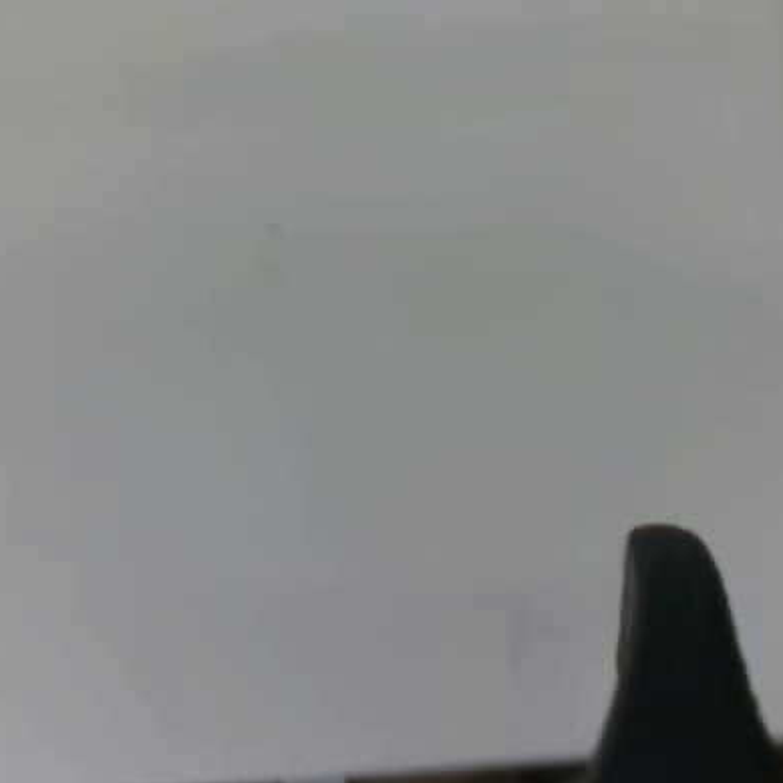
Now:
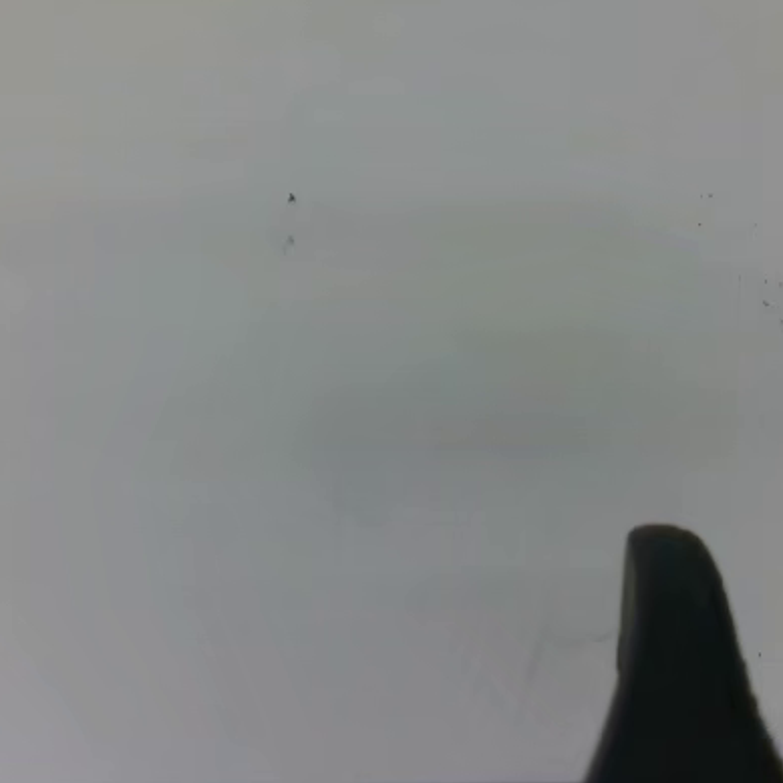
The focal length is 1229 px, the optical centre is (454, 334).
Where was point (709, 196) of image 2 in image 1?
[670, 209]
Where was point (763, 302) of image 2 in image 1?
[721, 312]
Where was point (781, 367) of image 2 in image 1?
[738, 373]
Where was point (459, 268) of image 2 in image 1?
[441, 290]
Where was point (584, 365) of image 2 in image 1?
[559, 378]
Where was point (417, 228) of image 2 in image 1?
[400, 252]
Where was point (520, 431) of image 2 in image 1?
[503, 444]
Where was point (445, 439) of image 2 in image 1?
[435, 454]
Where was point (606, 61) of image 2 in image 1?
[571, 78]
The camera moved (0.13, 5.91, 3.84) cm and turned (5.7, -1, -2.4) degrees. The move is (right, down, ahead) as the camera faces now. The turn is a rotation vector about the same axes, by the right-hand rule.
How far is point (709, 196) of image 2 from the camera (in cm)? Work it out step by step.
Match in image 1: (670, 209)
Lens distortion: small
With the camera's turn undone = (670, 209) rotated by (-5.7, 1, 2.4) degrees = (694, 341)
Shift in y = 341 − 196 = 145 px
Pixels from centre = 341 − 334 = 7 px
Depth = (focal length × move down − pixels from centre × move ahead) ÷ shift = (1229 × 5.91 − 7 × 3.84) ÷ 145 = (7263.39 − 26.88) ÷ 145 = 7236.51 ÷ 145 = 49.9 cm
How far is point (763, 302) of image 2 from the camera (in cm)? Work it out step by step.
Match in image 1: (721, 312)
Lens distortion: small
With the camera's turn undone = (721, 312) rotated by (-5.7, 1, 2.4) degrees = (743, 446)
Shift in y = 446 − 302 = 144 px
Pixels from centre = 446 − 334 = 112 px
Depth = (focal length × move down − pixels from centre × move ahead) ÷ shift = (1229 × 5.91 − 112 × 3.84) ÷ 144 = (7263.39 − 430.08) ÷ 144 = 6833.31 ÷ 144 = 47.5 cm
